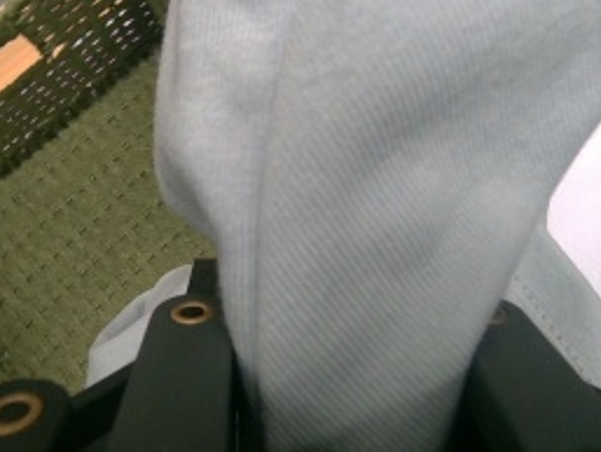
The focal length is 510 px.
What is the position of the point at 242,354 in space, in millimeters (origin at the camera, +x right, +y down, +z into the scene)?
(-9, 18, 73)

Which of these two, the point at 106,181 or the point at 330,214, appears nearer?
the point at 330,214

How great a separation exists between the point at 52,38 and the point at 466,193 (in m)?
0.336

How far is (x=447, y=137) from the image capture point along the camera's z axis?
63 millimetres

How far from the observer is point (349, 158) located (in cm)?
6.2

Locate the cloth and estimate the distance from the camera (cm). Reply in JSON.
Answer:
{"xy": [394, 190], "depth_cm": 6.3}

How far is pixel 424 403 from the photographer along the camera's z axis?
0.071m

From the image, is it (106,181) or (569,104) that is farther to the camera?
(106,181)

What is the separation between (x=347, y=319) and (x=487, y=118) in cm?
3.0

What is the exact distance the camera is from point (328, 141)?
0.062 metres

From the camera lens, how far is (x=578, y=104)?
0.065 m

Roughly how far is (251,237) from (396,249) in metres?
0.020

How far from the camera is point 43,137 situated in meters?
0.378

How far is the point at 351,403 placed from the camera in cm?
7.0

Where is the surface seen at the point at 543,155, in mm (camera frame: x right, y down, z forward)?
(31, -9, 67)

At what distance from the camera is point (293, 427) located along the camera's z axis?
0.235 feet

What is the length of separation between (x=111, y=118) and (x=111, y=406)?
1.145 ft
